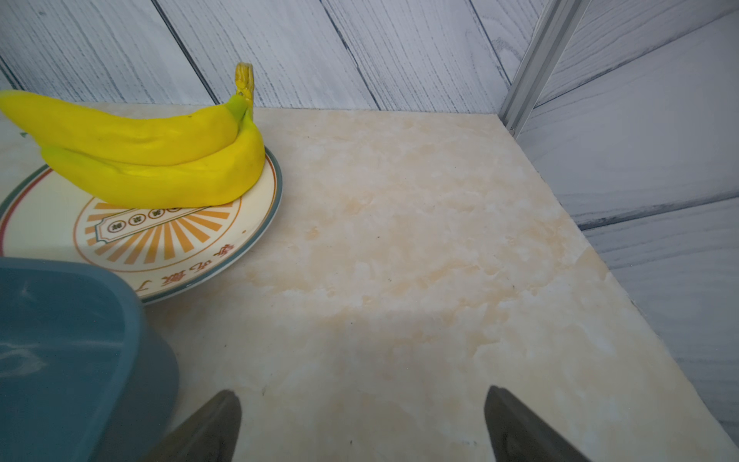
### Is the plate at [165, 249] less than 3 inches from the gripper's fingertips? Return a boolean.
False

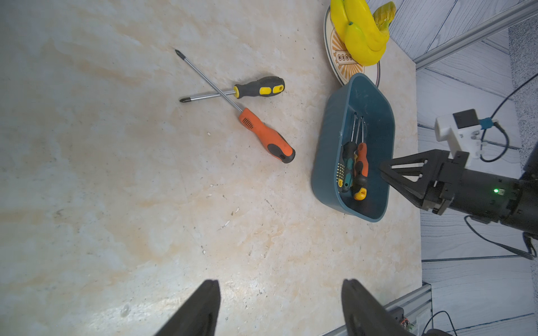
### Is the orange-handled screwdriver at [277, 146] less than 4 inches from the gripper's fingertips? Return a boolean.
False

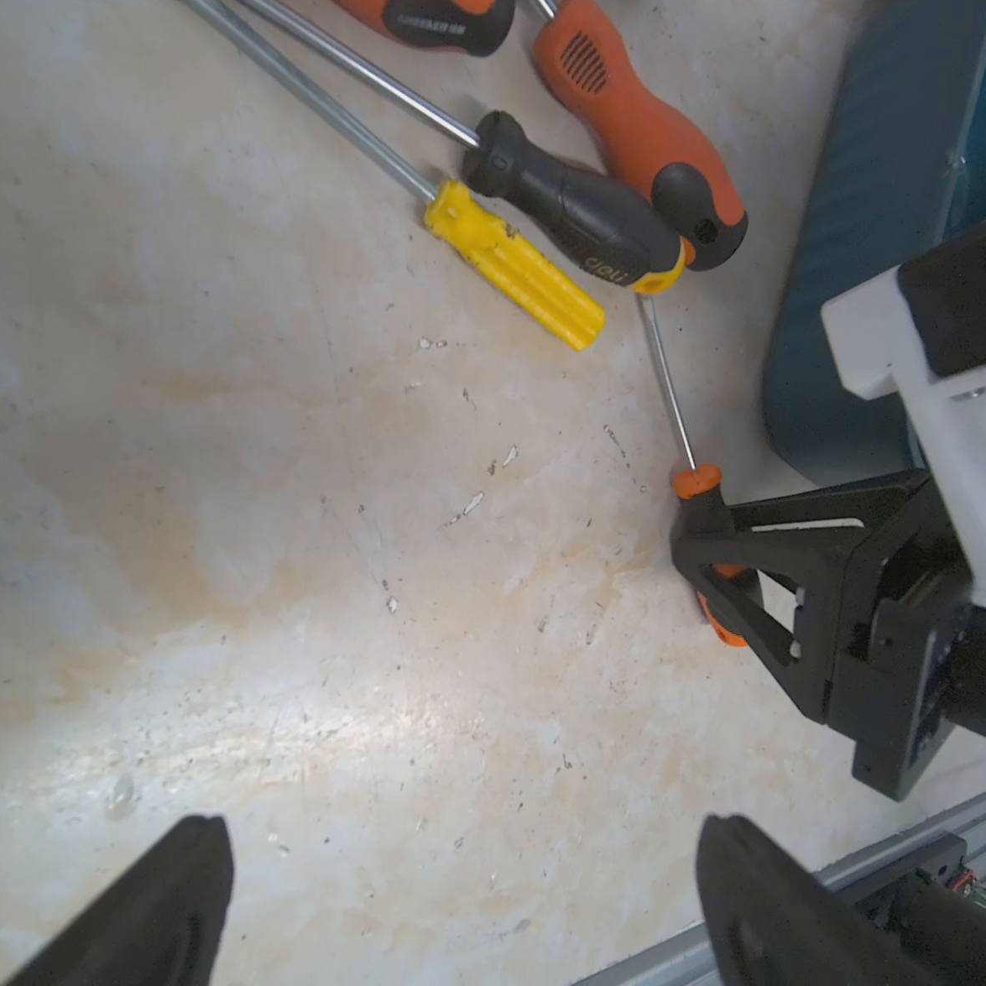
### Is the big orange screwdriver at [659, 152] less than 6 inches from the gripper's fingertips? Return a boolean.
False

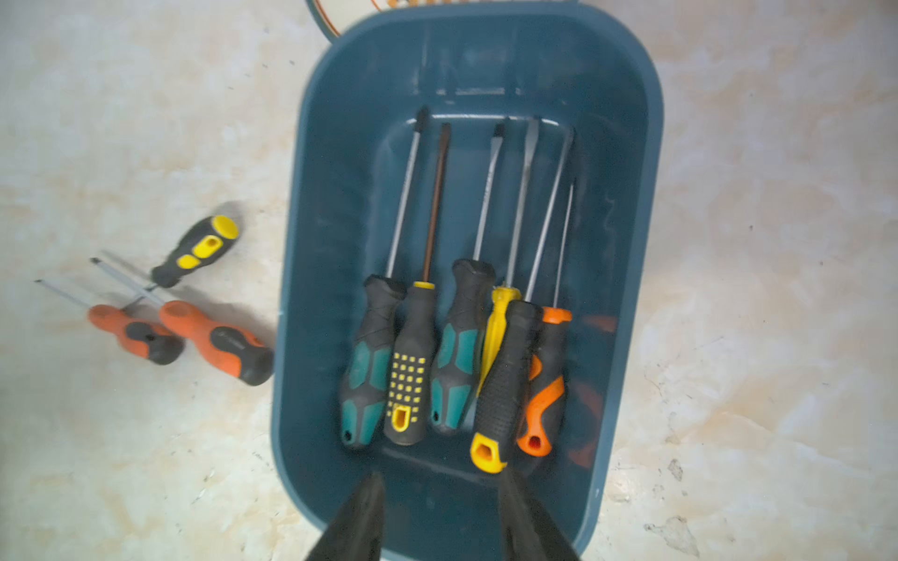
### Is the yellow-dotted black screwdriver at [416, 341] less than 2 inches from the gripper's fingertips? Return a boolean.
False

